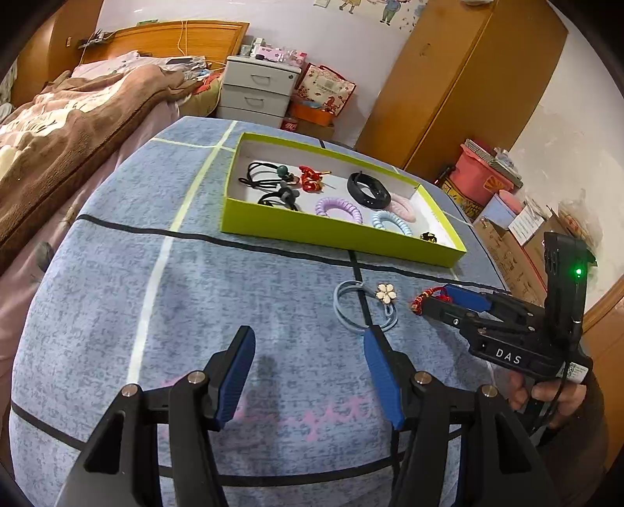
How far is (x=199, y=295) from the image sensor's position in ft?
0.472

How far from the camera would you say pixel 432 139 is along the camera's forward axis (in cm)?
90.1

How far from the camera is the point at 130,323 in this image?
0.113m

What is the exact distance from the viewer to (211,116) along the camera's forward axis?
1054 millimetres

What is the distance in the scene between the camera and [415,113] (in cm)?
93.8

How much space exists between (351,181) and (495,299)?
0.706 ft

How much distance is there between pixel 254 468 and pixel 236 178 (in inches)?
9.76

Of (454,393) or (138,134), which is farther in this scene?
(138,134)

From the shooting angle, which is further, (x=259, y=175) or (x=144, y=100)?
(x=144, y=100)

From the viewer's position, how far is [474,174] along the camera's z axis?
0.855m

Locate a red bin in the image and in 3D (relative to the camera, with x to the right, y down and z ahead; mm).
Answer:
(479,175), at (789, -426, 833)

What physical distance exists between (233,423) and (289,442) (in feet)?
0.103

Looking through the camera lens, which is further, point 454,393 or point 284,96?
point 284,96

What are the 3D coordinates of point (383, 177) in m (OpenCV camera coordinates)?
(0.112, -0.135, 0.324)

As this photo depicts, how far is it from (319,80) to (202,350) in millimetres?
1654

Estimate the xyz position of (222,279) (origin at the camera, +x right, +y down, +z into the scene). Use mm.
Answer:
(-58, 7, 156)

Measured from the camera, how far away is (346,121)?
155.6 centimetres

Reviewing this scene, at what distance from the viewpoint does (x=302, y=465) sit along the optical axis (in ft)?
0.314

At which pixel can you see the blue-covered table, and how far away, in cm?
[155,311], 12.4 cm
